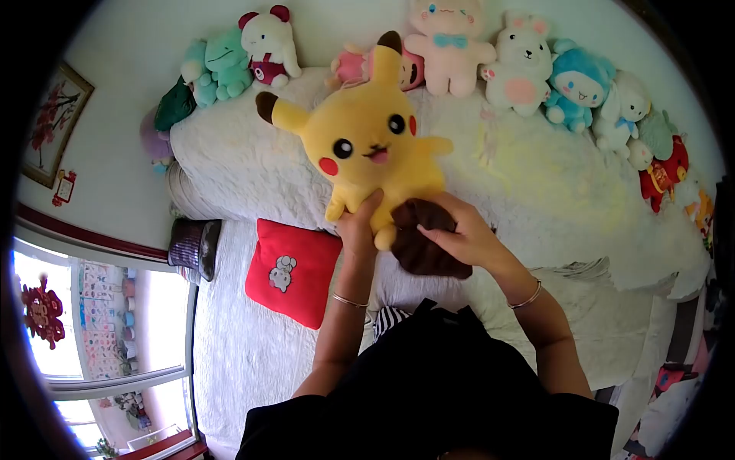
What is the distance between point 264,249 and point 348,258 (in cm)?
68.9

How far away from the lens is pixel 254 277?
87.6cm

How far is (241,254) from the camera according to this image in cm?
97.8

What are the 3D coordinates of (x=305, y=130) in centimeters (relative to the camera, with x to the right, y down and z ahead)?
(-8.2, -12.5, 25.4)

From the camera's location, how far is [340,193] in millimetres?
309

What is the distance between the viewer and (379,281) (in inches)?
36.57

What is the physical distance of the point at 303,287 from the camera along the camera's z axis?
81.5 cm

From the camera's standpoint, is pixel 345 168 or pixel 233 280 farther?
pixel 233 280

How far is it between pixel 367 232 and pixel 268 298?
0.715 metres

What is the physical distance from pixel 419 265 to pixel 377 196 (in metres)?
0.109

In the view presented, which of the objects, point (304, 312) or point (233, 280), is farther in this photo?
point (233, 280)

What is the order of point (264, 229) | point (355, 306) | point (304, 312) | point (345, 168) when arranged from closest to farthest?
point (345, 168) → point (355, 306) → point (304, 312) → point (264, 229)

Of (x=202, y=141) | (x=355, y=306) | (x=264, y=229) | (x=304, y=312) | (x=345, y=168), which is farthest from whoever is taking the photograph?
(x=264, y=229)

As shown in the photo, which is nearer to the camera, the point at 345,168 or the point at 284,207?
the point at 345,168

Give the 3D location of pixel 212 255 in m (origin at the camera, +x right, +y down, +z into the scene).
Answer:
(-0.824, 0.102, 0.987)

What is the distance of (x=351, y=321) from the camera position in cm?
36.4

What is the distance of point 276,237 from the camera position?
87.9cm

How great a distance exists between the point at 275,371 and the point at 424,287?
0.745m

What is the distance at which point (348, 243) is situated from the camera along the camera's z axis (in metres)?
0.339

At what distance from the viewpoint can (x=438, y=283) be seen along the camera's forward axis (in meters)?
0.873

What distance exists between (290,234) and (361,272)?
1.978ft

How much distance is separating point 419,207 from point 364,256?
0.114 metres

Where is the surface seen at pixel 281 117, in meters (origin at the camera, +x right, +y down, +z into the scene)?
(-0.117, -0.149, 0.253)
